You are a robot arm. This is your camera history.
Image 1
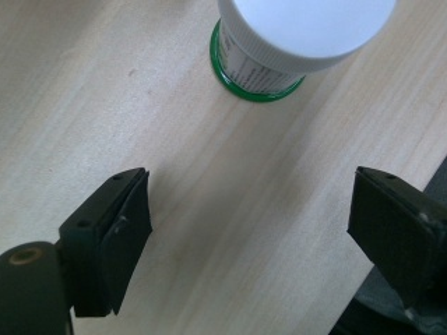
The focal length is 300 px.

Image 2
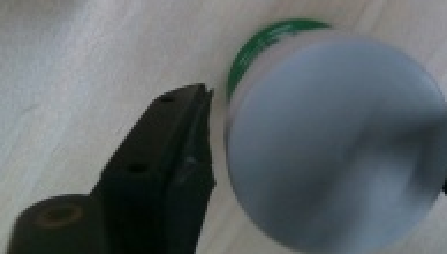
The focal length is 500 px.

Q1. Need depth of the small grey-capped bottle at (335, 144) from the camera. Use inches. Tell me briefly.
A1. Depth: 3.5 in.

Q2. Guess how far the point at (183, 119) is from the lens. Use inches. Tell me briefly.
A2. I'd estimate 3.6 in.

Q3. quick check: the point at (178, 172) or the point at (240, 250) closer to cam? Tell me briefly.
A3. The point at (178, 172) sits closer.

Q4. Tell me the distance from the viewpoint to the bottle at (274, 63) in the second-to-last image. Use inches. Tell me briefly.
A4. About 2.8 in from the camera.

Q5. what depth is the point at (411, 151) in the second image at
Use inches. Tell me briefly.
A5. 3.5 in.

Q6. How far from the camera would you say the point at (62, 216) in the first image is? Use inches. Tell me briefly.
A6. Depth: 4.5 in.

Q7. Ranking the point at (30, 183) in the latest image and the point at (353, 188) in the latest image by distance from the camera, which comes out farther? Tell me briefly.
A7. Farther: the point at (30, 183) in the latest image

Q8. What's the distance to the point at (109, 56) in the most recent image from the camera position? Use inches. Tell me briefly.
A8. Looks like 5.3 in.

